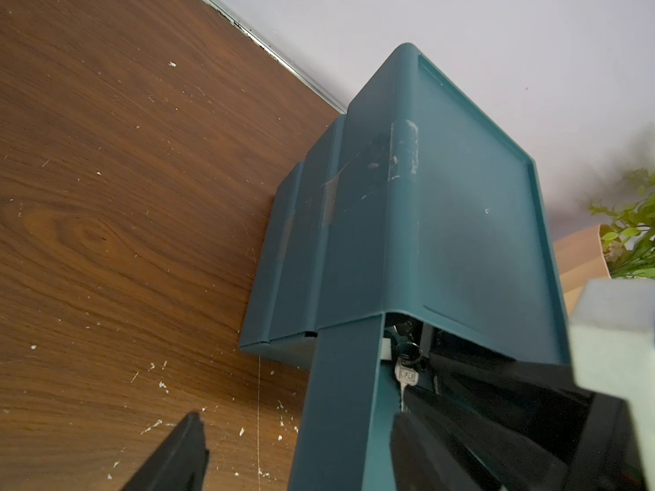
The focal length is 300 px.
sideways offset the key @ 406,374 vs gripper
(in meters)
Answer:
right 0.09
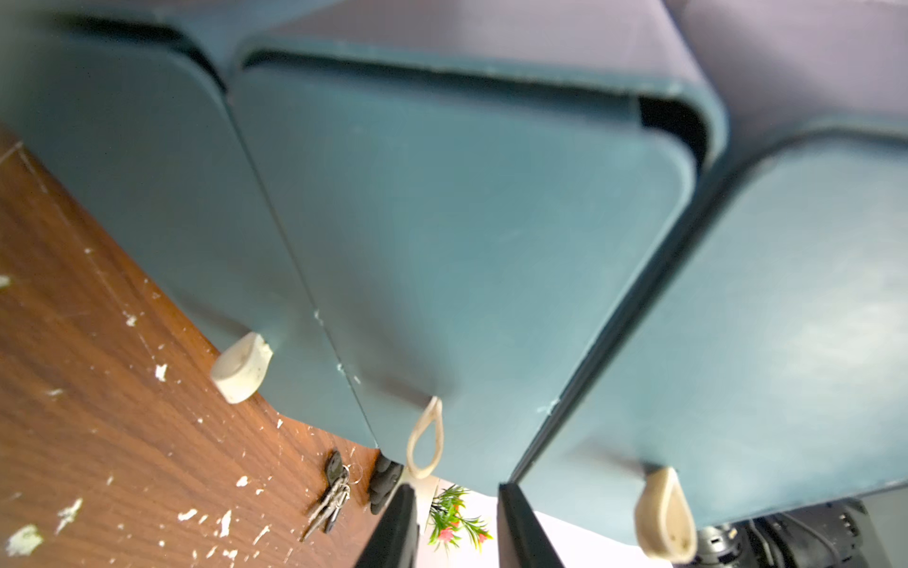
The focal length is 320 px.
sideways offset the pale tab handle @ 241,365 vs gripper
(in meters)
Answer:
left 0.08
